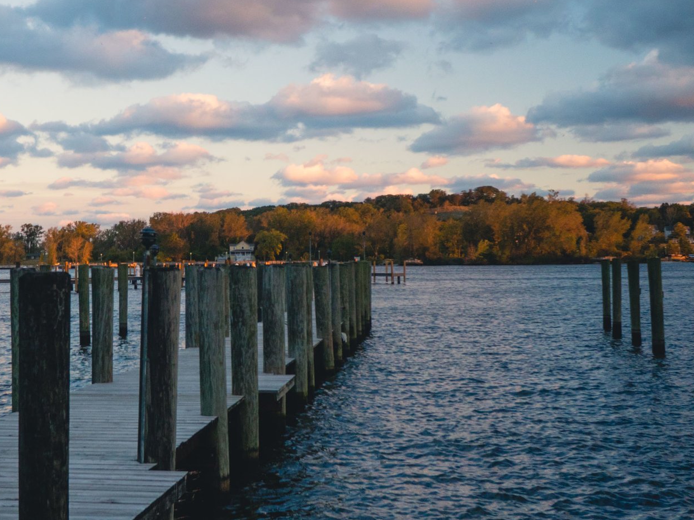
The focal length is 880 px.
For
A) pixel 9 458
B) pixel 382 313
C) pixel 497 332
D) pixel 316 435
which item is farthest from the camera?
pixel 382 313

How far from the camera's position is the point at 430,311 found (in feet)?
185

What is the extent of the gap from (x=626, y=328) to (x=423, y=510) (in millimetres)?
34658

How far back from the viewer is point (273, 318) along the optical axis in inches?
678

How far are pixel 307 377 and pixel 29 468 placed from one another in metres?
14.1

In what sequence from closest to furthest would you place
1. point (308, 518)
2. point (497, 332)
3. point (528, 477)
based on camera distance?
point (308, 518) < point (528, 477) < point (497, 332)

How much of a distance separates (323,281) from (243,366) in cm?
1103

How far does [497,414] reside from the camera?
2031 cm

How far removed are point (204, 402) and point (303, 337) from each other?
660cm

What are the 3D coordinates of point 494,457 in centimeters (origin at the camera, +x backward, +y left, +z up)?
(-1608, -248, -338)

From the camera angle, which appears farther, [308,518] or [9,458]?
[308,518]

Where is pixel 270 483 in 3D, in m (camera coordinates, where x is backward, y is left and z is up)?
(-13.93, 1.21, -3.44)

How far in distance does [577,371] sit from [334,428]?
11.7 metres

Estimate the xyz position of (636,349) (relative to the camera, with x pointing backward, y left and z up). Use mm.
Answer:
(-33023, -9980, -3058)

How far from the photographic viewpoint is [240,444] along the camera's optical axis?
1380 cm

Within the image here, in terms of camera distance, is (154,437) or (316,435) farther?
(316,435)

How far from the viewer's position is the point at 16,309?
52.6ft

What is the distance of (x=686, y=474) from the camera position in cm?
1530

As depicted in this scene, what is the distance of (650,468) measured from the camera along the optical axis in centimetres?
1567

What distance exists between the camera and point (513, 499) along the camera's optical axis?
13445mm

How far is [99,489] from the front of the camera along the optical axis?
833 centimetres

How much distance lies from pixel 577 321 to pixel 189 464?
3783 centimetres

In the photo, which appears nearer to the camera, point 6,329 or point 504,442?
point 504,442
